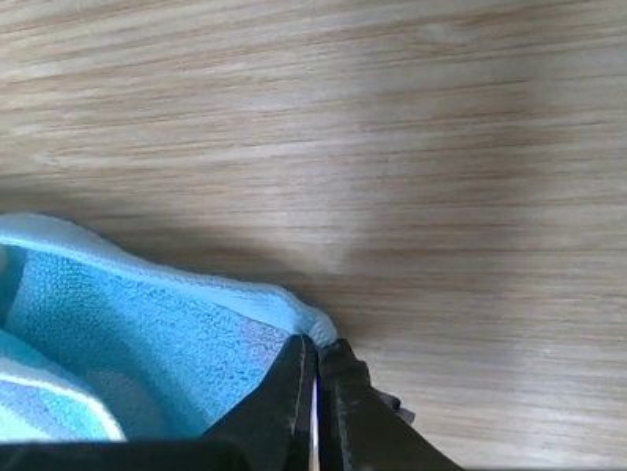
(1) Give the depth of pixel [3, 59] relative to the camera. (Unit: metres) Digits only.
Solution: 0.146
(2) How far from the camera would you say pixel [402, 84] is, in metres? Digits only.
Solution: 0.114
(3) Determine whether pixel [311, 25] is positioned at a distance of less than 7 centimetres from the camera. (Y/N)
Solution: N.
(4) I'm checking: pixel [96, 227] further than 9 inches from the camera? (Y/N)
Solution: N.
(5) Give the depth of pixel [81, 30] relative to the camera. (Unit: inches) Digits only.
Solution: 5.3
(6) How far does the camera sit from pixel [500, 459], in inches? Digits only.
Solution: 5.9
